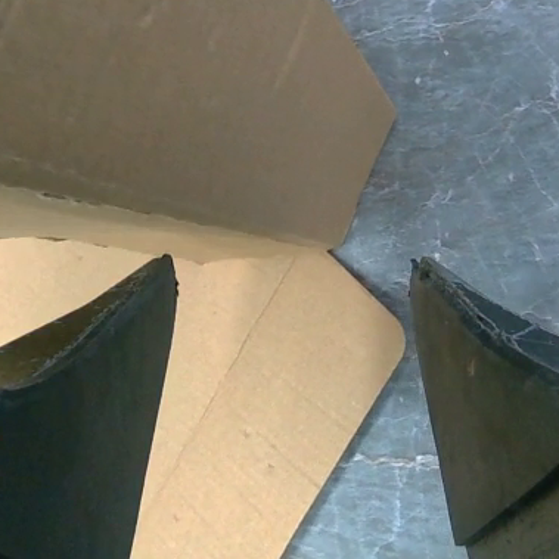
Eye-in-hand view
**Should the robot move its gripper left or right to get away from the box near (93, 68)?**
Right.

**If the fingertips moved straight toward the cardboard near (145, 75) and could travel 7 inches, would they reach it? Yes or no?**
Yes.

